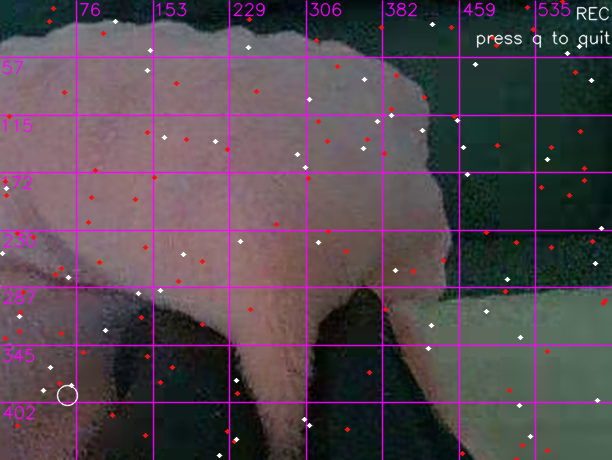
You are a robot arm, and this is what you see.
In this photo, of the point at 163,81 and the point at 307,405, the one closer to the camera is the point at 307,405.
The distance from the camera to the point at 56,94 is 0.10 metres.
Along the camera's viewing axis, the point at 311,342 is 0.07 metres out.
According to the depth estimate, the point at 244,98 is 0.09 metres from the camera.
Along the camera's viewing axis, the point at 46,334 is 0.09 metres out.
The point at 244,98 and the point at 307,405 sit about 0.04 metres from each other.
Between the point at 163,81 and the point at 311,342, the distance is 0.04 metres.
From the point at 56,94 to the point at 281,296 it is 0.05 metres.
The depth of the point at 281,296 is 0.07 metres.
